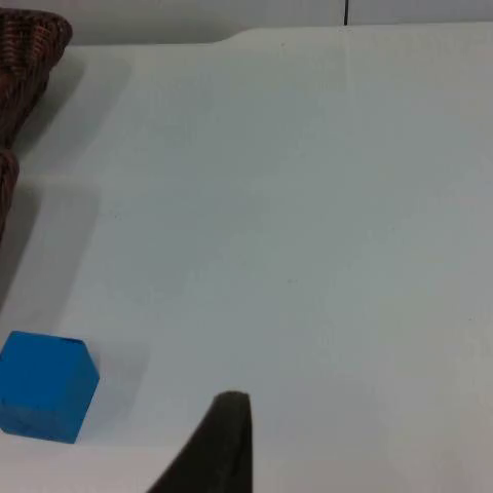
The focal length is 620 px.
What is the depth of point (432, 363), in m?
0.440
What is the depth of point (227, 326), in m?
0.463
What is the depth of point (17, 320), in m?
0.471
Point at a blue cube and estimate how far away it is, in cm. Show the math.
Position in the image: (38, 389)
Edge pixels: (30, 437), (47, 335)
Apparent size = sqrt((47 - 30)^2 + (437 - 335)^2) = 103 px
Real size ≈ 6.6 cm
Distance from the camera = focal length * real size / apparent size = 620 * 6.6 / 103 = 39.7 cm
